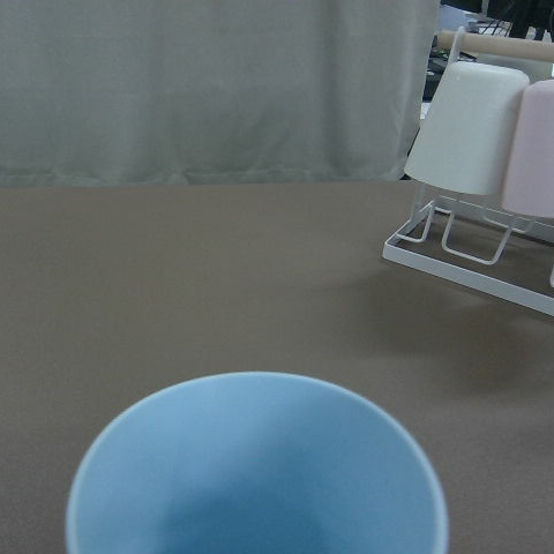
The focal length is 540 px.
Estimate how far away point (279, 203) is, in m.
0.563
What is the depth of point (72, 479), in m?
0.282
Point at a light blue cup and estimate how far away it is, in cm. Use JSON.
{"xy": [257, 463], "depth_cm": 17.6}
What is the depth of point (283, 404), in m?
0.171
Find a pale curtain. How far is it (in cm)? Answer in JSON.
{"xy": [166, 94], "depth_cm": 110.8}
